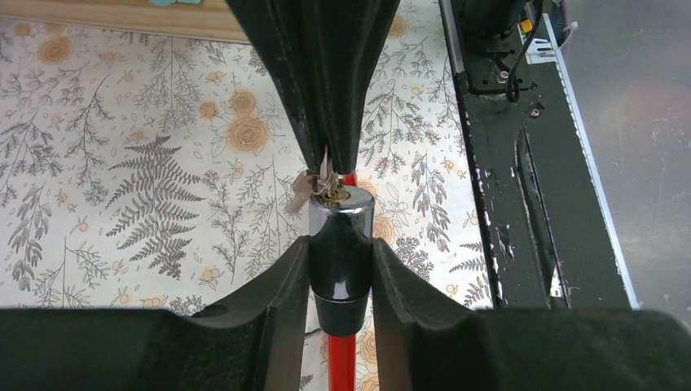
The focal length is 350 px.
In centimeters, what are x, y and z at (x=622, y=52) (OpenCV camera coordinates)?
(33.0, -17.5, 41.4)

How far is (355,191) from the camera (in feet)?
0.425

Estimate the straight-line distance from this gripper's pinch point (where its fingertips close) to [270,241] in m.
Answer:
0.210

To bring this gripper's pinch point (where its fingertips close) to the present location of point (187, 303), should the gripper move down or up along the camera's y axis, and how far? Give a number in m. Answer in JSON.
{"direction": "down", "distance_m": 0.079}

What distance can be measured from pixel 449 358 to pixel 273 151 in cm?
34.9

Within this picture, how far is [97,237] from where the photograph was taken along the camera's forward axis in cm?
34.5

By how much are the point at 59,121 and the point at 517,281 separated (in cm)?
51.3

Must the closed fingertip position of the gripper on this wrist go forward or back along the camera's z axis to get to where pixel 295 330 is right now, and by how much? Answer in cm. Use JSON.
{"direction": "back", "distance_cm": 5.5}

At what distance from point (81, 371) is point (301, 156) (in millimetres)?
349

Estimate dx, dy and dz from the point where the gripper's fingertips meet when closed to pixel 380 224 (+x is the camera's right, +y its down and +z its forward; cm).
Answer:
(3.5, 0.7, 20.2)

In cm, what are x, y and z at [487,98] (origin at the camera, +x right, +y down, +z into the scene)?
(15.9, -11.3, 39.4)

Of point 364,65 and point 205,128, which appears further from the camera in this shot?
point 205,128

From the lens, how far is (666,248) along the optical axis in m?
0.342

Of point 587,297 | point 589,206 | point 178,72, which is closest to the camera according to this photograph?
point 587,297

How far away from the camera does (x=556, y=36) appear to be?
1.387ft

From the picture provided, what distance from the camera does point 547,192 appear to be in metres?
0.359

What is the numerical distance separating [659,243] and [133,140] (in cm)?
55.4

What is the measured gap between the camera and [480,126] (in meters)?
0.384

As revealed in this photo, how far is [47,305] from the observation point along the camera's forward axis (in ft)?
1.066

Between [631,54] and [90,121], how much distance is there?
632 millimetres

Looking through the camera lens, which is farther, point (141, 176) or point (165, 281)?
point (141, 176)

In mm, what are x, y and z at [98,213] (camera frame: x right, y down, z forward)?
(-253, 15, 353)

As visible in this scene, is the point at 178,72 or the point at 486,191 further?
the point at 178,72

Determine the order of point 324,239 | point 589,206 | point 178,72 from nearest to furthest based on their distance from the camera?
point 324,239, point 589,206, point 178,72

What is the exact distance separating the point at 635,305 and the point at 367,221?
0.343 meters

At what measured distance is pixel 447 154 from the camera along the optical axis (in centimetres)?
37.5

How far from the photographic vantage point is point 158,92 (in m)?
0.396
